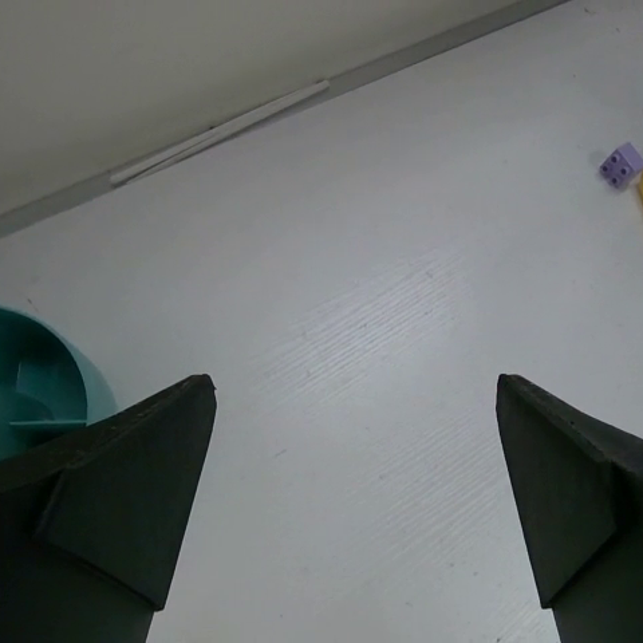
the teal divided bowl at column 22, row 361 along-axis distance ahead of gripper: 136 millimetres
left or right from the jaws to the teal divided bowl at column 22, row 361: left
